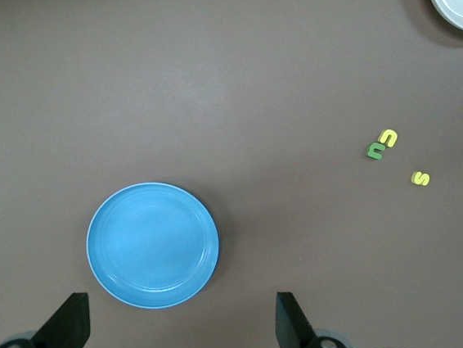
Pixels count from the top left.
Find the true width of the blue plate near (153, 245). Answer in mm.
Around 197 millimetres, I'd say.
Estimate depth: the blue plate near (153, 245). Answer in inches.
About 19.4 inches from the camera.
